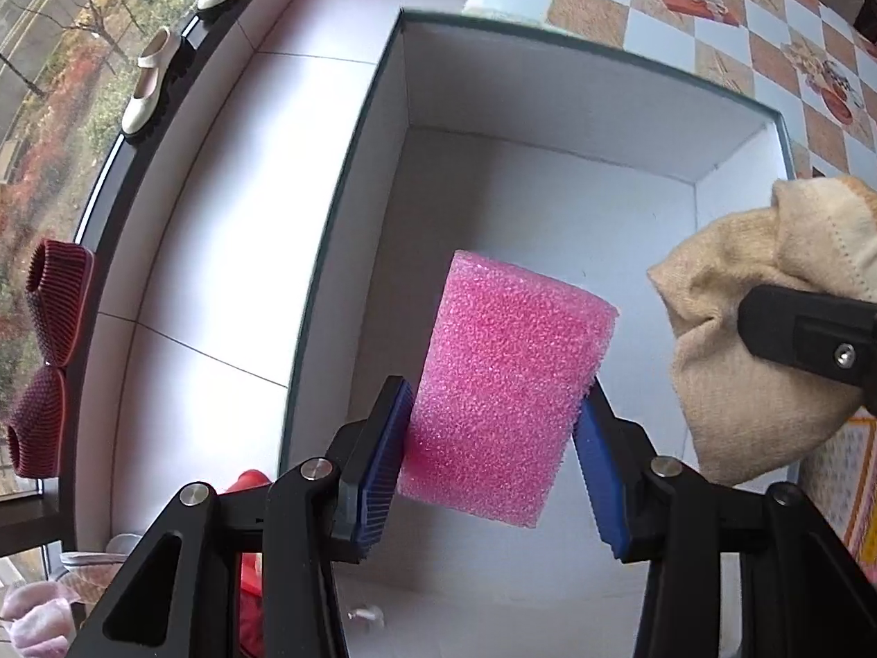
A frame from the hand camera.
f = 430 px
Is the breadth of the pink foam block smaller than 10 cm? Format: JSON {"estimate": true}
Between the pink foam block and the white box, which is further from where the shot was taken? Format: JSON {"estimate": "white box"}
